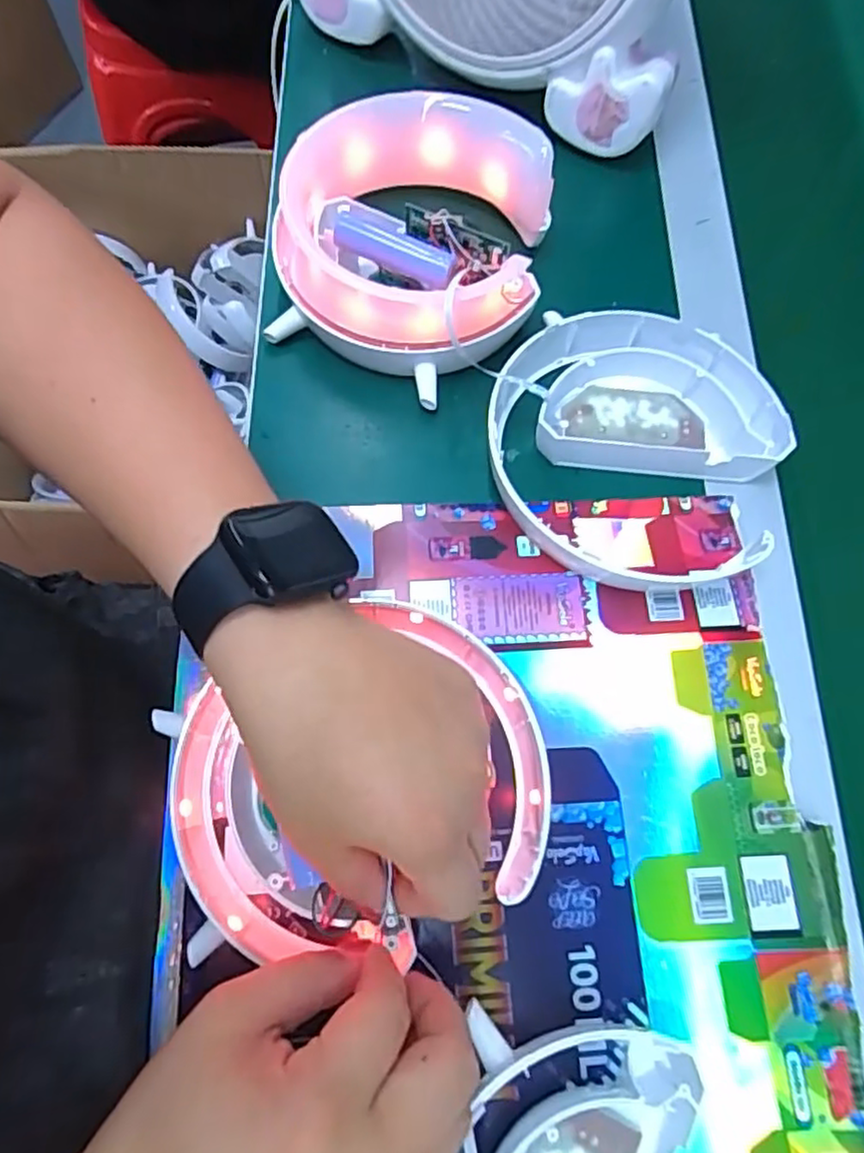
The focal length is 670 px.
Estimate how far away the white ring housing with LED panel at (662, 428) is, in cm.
35.0
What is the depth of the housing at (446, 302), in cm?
37.0
